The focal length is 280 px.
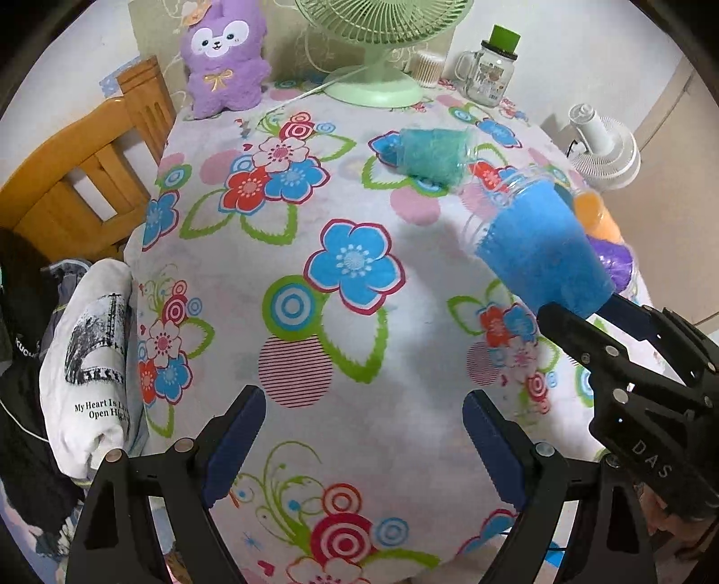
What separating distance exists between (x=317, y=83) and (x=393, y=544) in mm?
634

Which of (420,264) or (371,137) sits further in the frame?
(371,137)

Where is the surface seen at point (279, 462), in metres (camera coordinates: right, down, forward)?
(-0.061, 0.111, 0.177)

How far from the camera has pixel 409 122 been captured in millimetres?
329

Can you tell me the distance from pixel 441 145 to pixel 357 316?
0.190 meters

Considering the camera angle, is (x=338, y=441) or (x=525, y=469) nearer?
(x=525, y=469)

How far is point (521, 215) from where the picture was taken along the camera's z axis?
11.3cm

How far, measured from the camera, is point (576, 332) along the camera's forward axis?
98 millimetres

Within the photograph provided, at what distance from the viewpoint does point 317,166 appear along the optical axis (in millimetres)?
278

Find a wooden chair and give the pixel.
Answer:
(81, 180)

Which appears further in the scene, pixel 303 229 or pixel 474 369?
pixel 303 229

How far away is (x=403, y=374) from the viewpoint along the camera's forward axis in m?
0.210

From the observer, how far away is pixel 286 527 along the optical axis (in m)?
0.158

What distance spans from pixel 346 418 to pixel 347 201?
0.203m

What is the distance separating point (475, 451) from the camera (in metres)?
0.192

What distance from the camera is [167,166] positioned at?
0.880 feet

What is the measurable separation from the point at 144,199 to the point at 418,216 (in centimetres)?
60.6

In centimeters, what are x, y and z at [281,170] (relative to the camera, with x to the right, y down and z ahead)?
(-9.2, -16.2, 27.3)
